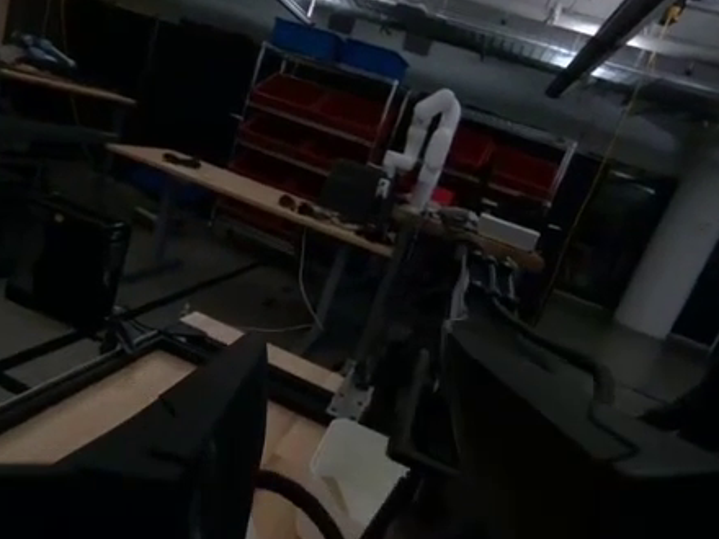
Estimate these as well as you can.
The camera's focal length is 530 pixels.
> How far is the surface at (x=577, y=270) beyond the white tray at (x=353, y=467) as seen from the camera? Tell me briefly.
4.31 m, approximately.
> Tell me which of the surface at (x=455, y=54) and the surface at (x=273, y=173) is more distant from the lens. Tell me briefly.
It's the surface at (x=455, y=54).
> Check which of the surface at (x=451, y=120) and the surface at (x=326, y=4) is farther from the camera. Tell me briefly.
Looks like the surface at (x=326, y=4).
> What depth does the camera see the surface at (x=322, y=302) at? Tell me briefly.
3.20 m from the camera.
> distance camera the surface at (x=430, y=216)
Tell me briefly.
The camera is 2.64 m from the surface at (x=430, y=216).
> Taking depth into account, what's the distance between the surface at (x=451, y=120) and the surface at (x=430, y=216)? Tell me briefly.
I'd say 0.48 m.
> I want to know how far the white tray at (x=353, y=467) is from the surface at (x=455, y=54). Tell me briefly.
That's roughly 4.65 m.
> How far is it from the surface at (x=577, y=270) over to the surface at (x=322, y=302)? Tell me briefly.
~2.79 m
